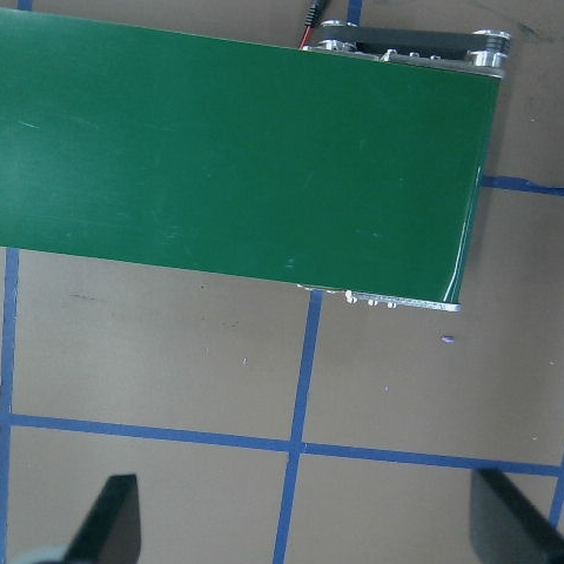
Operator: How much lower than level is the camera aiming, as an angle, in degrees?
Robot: 79°
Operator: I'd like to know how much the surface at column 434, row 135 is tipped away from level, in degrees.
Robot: 1°
